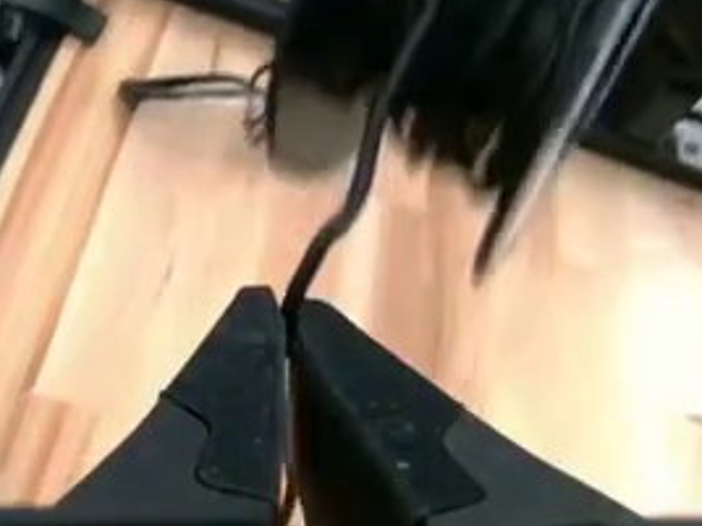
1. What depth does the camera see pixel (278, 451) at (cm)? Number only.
6.9
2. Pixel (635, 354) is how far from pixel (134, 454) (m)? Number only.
0.477
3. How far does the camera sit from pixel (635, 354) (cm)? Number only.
50.9
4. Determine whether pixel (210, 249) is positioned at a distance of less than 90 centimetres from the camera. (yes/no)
yes
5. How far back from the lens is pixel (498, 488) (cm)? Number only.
6.5
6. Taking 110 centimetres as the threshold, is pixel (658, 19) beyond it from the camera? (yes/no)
no
